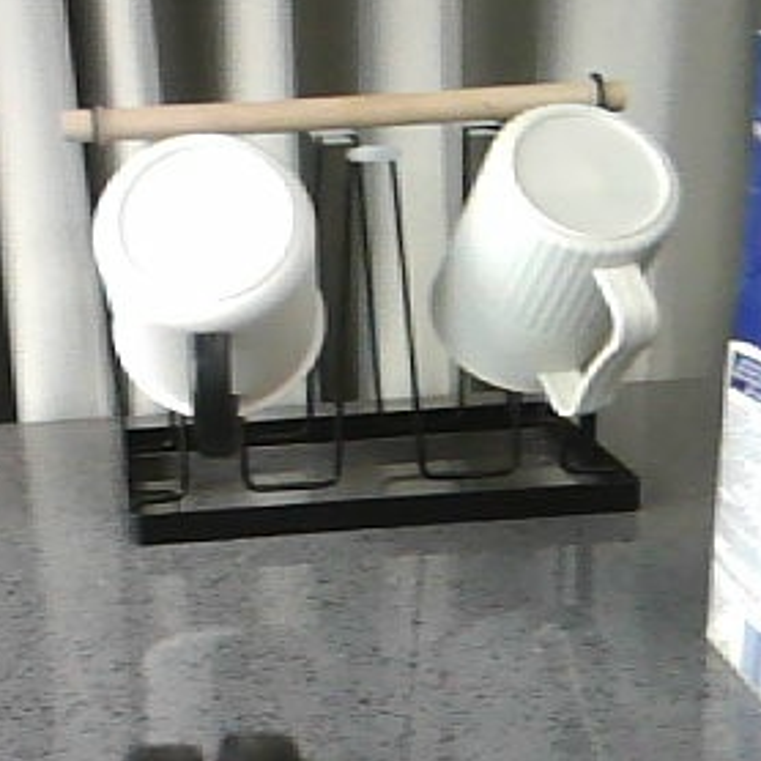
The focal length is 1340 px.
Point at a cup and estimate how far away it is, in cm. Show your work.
Position in the image: (543, 307)
Endpoints: (511, 391), (620, 119)
Span in pixels = sqrt((620 - 511)**2 + (391 - 119)**2) = 293 px
Physical span ~ 11.9 cm
Depth = focal length * physical span / span in pixels = 1340 * 11.9 / 293 = 54.4 cm
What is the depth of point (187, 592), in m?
0.54
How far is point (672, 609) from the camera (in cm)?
50.0
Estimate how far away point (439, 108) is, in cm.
58.5
